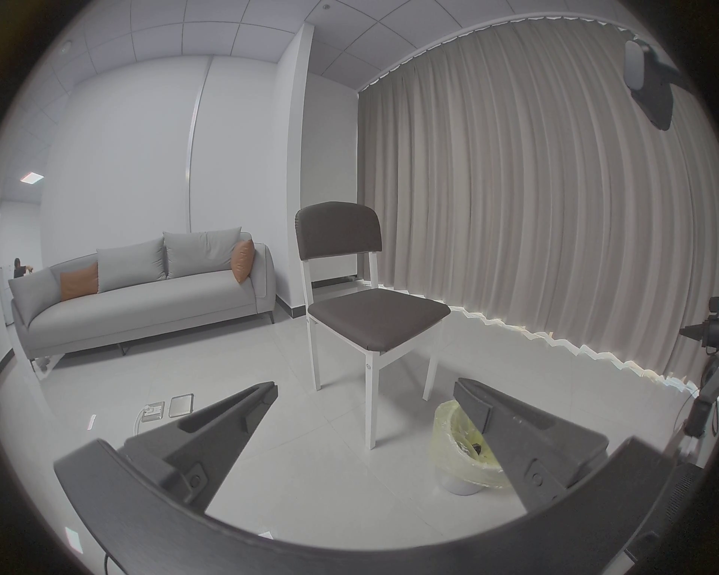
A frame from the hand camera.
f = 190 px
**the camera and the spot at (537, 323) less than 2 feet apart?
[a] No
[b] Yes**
[a]

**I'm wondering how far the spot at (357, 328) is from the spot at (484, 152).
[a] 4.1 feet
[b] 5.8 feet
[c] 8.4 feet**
[b]

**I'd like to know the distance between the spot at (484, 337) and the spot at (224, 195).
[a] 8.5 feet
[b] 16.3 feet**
[a]

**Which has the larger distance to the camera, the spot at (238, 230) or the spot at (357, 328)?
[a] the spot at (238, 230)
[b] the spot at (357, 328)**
[a]

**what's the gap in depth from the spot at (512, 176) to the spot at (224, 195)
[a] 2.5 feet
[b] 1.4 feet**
[b]

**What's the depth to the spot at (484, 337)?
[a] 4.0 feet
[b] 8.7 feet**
[a]

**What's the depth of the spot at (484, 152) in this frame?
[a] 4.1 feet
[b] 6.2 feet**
[a]

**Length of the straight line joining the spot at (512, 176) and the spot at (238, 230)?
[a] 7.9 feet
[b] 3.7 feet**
[a]

